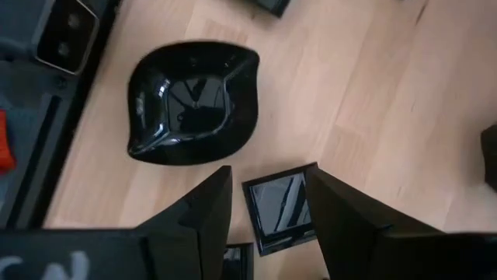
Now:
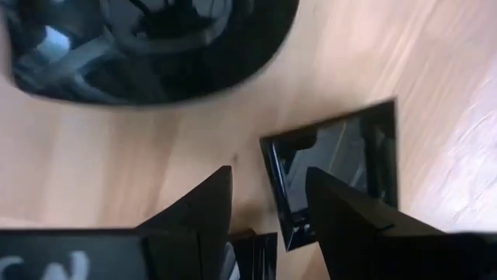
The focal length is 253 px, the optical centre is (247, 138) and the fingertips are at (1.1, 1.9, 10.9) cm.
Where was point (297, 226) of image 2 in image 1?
[267, 238]
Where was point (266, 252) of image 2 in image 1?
[248, 257]
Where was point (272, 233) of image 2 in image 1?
[251, 243]
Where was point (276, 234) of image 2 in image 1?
[252, 244]
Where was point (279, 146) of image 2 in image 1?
[254, 188]
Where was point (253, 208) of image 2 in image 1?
[240, 229]
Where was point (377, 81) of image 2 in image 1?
[311, 151]
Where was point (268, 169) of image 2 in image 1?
[247, 203]
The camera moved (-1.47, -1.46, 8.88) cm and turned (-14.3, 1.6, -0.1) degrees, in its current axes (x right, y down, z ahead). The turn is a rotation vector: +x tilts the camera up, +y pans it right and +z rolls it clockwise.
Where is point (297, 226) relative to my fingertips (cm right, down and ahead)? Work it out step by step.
Match in image 1: (267, 238)
Lens distortion: small
With the camera's turn undone = (267, 238) rotated by (14.3, -1.6, 0.1) degrees = (259, 170)
Shift in y = 170 − 226 = -56 px
Pixels from centre = 170 − 138 = 32 px
Depth = (focal length × move down − pixels from centre × move ahead) ÷ shift = (253 × (-1.46) − 32 × 8.88) ÷ (-56) = (-369.38 − 284.16) ÷ (-56) = -653.54 ÷ (-56) = 11.7 cm
Right of the camera = (x − centre x) × depth ÷ focal length = (297 − 247) × 11.7 ÷ 253 = 2.3 cm
Down from the camera = (y − centre y) × depth ÷ focal length = (226 − 138) × 11.7 ÷ 253 = 4.1 cm
Offset = (right, down, depth) − fingertips = (2.3, 4.1, 11.7) − (1.1, 1.9, 10.9) = (1.2, 2.2, 0.8) cm
Would the fingertips close on that exact spot? no
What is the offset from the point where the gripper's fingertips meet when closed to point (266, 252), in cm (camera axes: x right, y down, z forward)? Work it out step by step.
Match in image 1: (248, 257)
Lens distortion: small
With the camera's turn undone = (248, 257) rotated by (14.3, -1.6, 0.1) degrees = (241, 187)
Shift in y = 187 − 252 = -65 px
Pixels from centre = 187 − 138 = 49 px
Depth = (focal length × move down − pixels from centre × move ahead) ÷ shift = (253 × (-1.46) − 49 × 8.88) ÷ (-65) = (-369.38 − 435.12) ÷ (-65) = -804.5 ÷ (-65) = 12.4 cm
Right of the camera = (x − centre x) × depth ÷ focal length = (266 − 247) × 12.4 ÷ 253 = 0.9 cm
Down from the camera = (y − centre y) × depth ÷ focal length = (252 − 138) × 12.4 ÷ 253 = 5.6 cm
Offset = (right, down, depth) − fingertips = (0.9, 5.6, 12.4) − (1.1, 1.9, 10.9) = (-0.2, 3.7, 1.5) cm
Would the fingertips close on that exact spot? no
